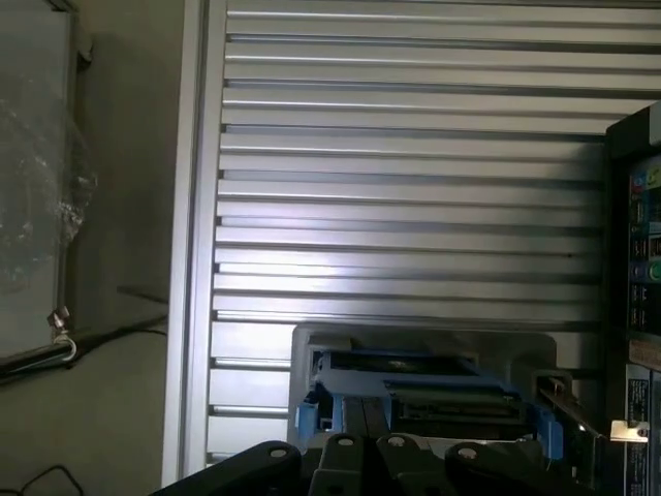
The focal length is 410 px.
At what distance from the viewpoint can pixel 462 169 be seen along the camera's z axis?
34.1 cm

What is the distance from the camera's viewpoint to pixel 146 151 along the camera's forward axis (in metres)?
1.196

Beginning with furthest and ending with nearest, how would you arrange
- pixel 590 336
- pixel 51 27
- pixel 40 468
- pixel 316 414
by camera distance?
pixel 40 468 > pixel 51 27 > pixel 590 336 > pixel 316 414

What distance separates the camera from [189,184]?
34.6 centimetres

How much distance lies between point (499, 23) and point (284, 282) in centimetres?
28.9

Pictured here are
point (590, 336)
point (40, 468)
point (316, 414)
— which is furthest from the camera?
point (40, 468)

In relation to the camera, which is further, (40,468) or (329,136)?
(40,468)

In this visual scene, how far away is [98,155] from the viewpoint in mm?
1204

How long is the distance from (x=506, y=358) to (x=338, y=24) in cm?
31.8

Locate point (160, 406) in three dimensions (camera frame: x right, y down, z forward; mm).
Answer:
(-496, 451, 1183)

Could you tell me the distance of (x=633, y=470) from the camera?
31.1cm

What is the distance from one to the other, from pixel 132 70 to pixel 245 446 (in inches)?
48.90

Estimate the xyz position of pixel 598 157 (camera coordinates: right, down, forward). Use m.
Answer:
(0.227, -0.080, 0.339)

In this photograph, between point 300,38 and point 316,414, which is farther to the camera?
point 300,38

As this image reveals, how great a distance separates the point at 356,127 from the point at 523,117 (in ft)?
0.463

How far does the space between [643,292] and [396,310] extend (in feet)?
0.607

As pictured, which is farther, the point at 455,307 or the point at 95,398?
the point at 95,398

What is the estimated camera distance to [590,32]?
0.344 meters

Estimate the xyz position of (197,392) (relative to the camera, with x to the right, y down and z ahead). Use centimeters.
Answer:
(-11.0, 11.6, 33.8)

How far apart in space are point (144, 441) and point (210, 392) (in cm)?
104.7

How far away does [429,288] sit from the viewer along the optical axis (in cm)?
33.7

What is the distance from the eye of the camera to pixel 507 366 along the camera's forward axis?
1.088 feet

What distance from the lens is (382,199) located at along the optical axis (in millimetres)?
342
